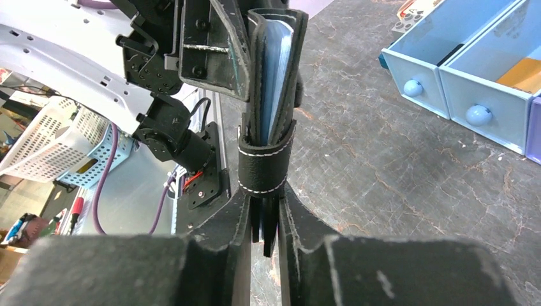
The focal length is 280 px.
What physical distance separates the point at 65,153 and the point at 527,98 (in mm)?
860

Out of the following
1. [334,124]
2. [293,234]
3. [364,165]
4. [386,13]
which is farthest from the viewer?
[386,13]

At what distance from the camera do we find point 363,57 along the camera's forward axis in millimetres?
433

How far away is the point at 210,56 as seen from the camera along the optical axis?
0.164 m

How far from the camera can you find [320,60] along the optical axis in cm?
49.4

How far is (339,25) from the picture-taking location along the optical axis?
0.522 m

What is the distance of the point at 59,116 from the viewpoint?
927 millimetres

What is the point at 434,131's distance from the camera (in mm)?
298

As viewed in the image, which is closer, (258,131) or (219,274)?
(219,274)

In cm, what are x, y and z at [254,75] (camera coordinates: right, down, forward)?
(-0.5, -2.8, 9.8)

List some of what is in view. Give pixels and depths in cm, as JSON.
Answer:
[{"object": "black card holder", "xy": [265, 167], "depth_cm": 10.7}]

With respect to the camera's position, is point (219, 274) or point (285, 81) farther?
point (285, 81)

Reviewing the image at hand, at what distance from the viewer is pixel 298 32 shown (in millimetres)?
92

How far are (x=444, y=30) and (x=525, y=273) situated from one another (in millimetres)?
255

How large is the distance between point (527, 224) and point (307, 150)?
240 millimetres

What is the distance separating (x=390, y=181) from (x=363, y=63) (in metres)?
0.214

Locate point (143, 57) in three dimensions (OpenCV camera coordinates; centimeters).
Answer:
(-13.0, -10.0, 28.3)

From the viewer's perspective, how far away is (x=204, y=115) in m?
0.605
